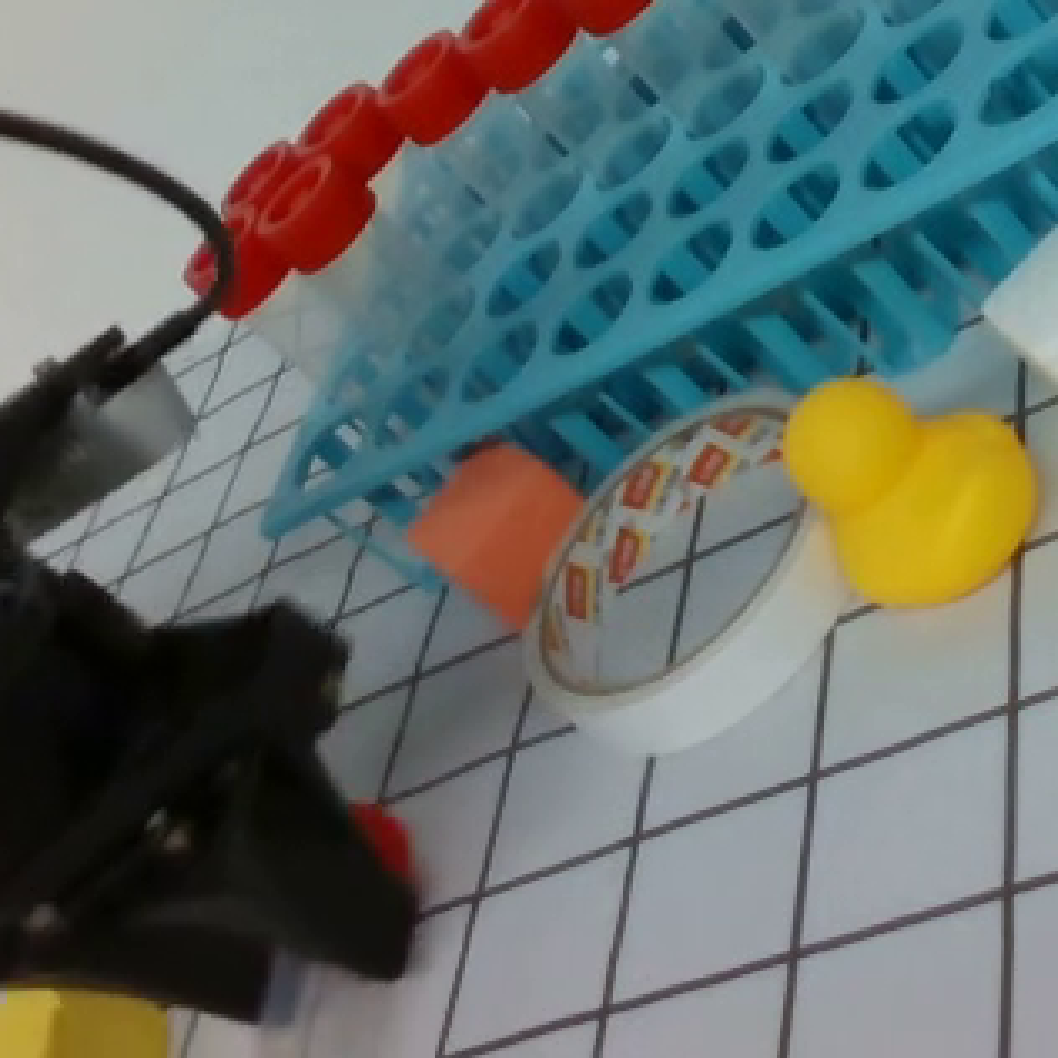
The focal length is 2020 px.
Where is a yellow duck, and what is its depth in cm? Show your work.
Pixel: (929, 503)
Opposite edges: (860, 379), (976, 583)
Apparent span = sqrt((976 - 860)^2 + (583 - 379)^2) = 235 px
Physical span: about 4.5 cm
Depth = focal length * physical span / apparent span = 2020 * 4.5 / 235 = 38.7 cm
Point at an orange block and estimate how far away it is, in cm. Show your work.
Pixel: (507, 507)
Opposite edges: (460, 584), (548, 466)
Apparent span = sqrt((548 - 460)^2 + (584 - 466)^2) = 147 px
Physical span: about 3.4 cm
Depth = focal length * physical span / apparent span = 2020 * 3.4 / 147 = 46.7 cm
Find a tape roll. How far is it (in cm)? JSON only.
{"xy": [708, 691], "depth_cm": 41.0}
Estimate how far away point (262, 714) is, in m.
0.396
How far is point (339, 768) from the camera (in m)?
0.500
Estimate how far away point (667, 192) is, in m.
0.491
